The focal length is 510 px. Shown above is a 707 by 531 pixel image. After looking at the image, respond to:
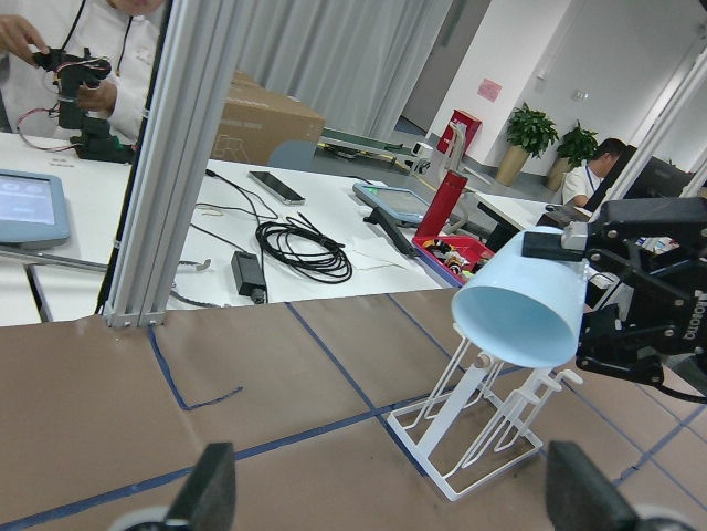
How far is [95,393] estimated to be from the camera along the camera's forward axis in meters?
0.505

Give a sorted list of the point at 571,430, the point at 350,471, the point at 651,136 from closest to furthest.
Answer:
the point at 350,471
the point at 571,430
the point at 651,136

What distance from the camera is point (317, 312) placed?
773mm

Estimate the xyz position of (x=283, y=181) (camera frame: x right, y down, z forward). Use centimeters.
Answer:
(-18.7, -20.6, 127.3)

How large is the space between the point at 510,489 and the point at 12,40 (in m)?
1.102

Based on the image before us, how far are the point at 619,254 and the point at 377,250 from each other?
813 millimetres

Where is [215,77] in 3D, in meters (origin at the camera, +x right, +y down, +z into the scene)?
(-0.137, -0.179, 0.491)

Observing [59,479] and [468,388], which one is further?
[468,388]

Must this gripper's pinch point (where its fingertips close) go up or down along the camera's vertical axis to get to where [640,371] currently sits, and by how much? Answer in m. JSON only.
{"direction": "down", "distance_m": 0.029}

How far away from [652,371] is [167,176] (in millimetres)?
483

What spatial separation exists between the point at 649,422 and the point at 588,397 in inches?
5.42

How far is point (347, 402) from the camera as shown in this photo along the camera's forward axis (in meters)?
0.649

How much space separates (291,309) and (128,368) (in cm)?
25.8

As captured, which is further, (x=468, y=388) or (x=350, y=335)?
(x=350, y=335)

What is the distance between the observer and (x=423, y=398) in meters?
0.716

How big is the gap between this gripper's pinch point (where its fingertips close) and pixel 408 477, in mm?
472

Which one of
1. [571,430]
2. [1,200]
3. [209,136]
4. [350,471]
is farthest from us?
[571,430]

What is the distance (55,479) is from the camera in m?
0.426

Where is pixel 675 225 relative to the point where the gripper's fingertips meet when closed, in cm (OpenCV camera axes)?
(21.0, -8.6, 19.6)

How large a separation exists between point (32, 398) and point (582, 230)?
1.671 ft

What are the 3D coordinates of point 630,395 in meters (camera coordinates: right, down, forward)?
(0.528, 0.253, 0.990)

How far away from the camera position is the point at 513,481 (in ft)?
2.158

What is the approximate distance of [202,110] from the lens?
19.75 inches

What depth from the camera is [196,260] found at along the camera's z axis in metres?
0.871

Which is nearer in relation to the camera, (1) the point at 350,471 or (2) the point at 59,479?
(2) the point at 59,479

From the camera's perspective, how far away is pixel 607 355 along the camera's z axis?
429mm

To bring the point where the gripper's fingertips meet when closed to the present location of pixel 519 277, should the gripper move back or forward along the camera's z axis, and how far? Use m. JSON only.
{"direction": "forward", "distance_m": 0.243}
